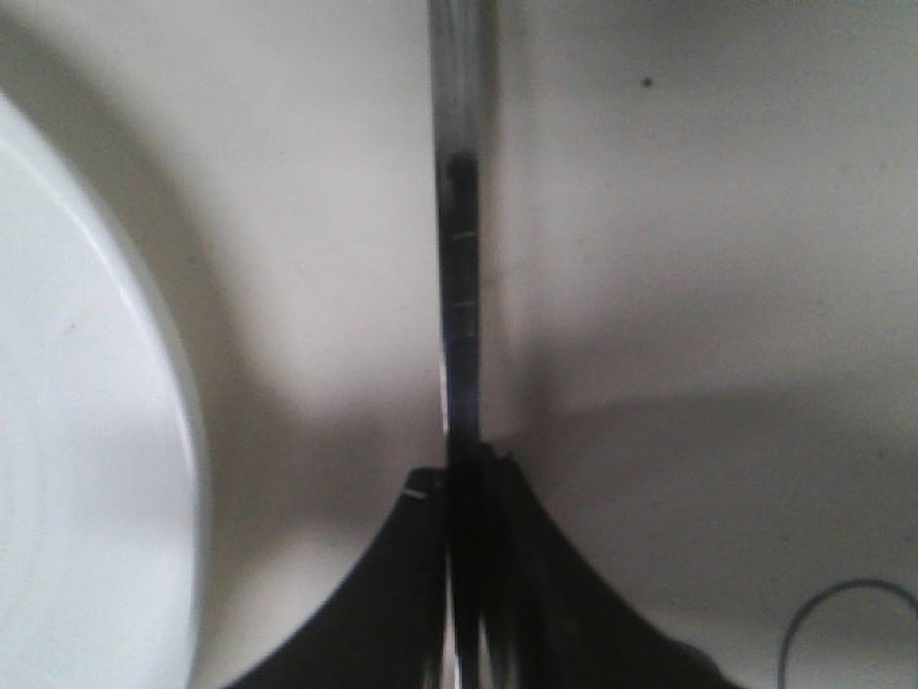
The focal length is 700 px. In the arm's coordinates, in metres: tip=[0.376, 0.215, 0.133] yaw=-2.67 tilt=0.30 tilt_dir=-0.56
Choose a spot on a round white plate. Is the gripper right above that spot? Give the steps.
Round white plate: pixel (101, 429)
Spot straight below the gripper: (472, 521)
Error right in the image ~ -0.066 m
Error up in the image ~ 0.014 m
Image right, in the arm's axes = (cos(yaw), sin(yaw)) = (cos(-2.67), sin(-2.67)) = (-0.891, -0.454)
Image up, in the arm's axes = (-sin(yaw), cos(yaw)) = (0.454, -0.891)
Move = error right * image right + error up * image up = -0.066 * (-0.891, -0.454) + 0.014 * (0.454, -0.891) = (0.065, 0.017) m
Goal = tip + move = (0.376, 0.215) + (0.065, 0.017) = (0.441, 0.232) m
Distance to move = sqrt(0.065**2 + 0.017**2) = 0.067 m
Lined up (within 0.02 m)? 0.067 >= 0.02, so no
